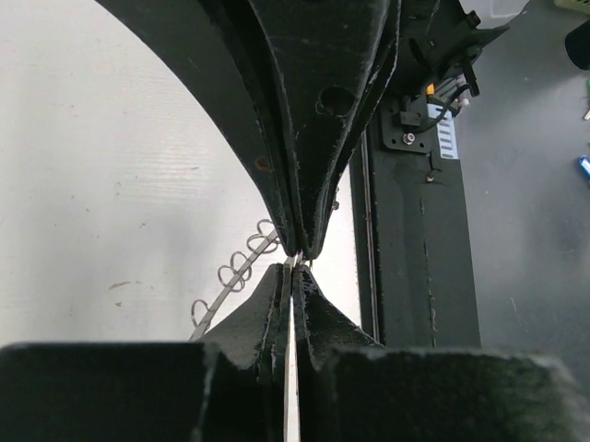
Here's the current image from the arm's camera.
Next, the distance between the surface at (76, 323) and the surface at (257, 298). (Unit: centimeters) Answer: It's about 28.7 cm.
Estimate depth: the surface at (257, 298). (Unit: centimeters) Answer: I'd estimate 10.6 cm.
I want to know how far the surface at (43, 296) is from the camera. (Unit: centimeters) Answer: Looks like 32.4 cm.
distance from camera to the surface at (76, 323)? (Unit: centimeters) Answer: Depth: 32.8 cm.
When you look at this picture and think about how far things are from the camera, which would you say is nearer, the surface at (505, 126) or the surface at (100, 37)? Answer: It looks like the surface at (100, 37) is nearer.
